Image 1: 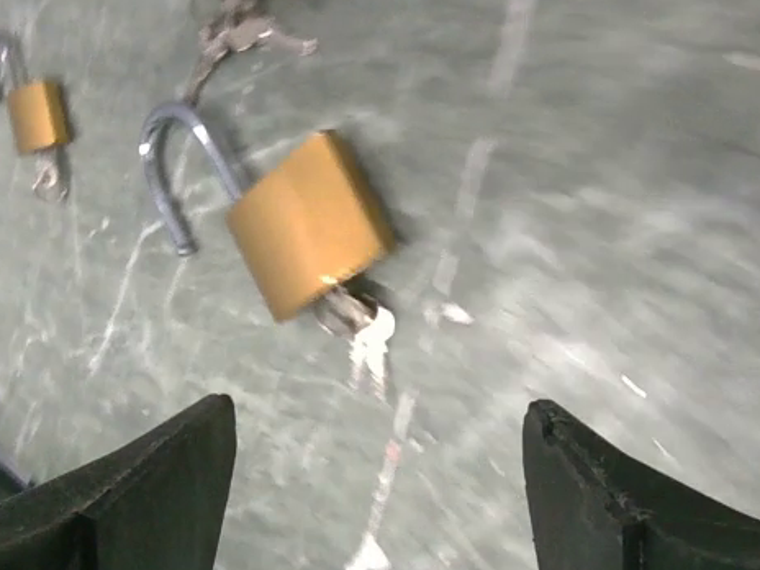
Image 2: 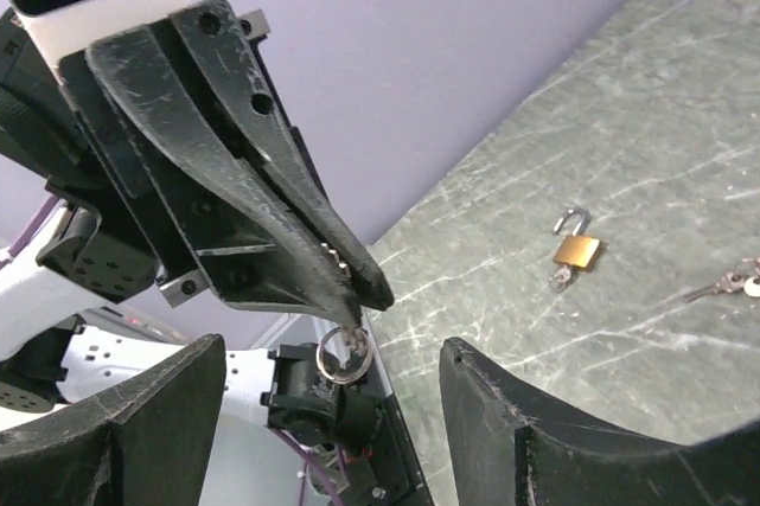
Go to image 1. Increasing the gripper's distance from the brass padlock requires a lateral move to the right.
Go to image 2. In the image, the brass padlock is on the right.
